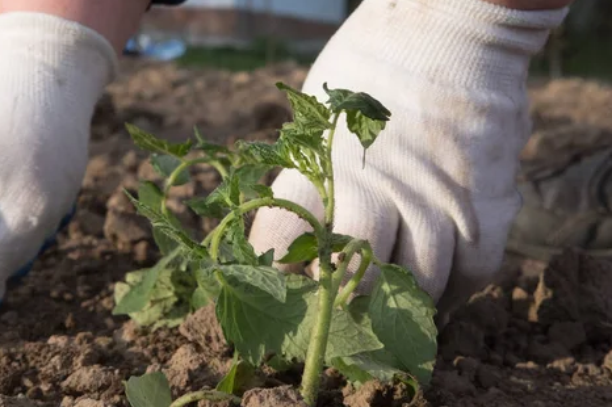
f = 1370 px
Where along the depth axis is the plant stem at pixel (325,285), counting from the camera? -> 564 millimeters
The surface at (76,34) is how far from the camera? -> 757 millimeters
Camera-to-surface at (592,236) range? -> 953 millimeters
Not the pixel distance, the real one: how far is the plant stem at pixel (325,285) from the green leaf at pixel (405,321)? -> 44 millimeters
How far is the green seedling plant at pixel (259,282) located from the white work glove at pixel (427,129)? -> 157 millimeters
Does the white work glove at pixel (427,129) lie farther from the camera than the green seedling plant at pixel (259,282)? Answer yes or no. -> Yes
